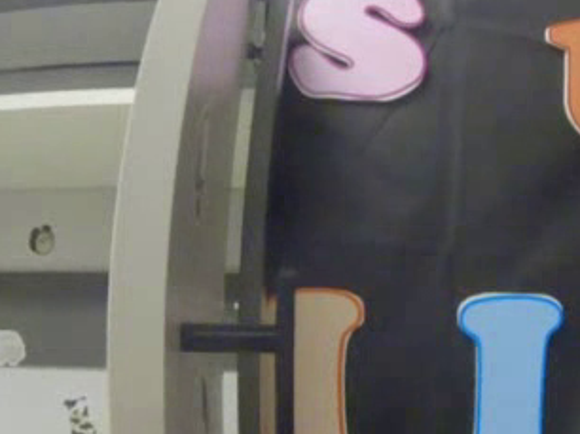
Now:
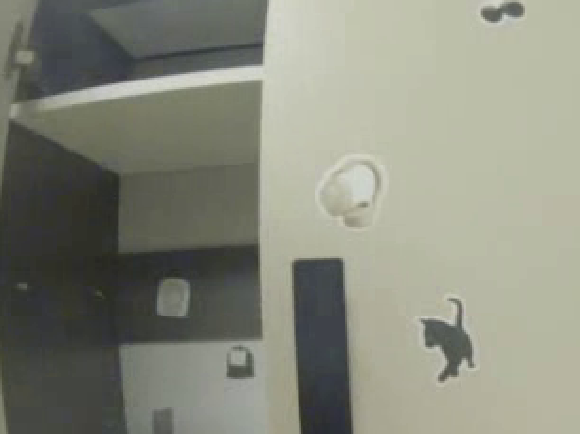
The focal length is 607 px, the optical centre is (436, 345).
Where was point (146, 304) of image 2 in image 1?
out of view
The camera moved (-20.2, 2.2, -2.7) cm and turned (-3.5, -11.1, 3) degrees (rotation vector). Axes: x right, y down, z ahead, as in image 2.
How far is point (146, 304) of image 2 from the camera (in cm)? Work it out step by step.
Same point in image 1: out of view, so can't triangulate
Estimated depth ≈ 65.7 cm
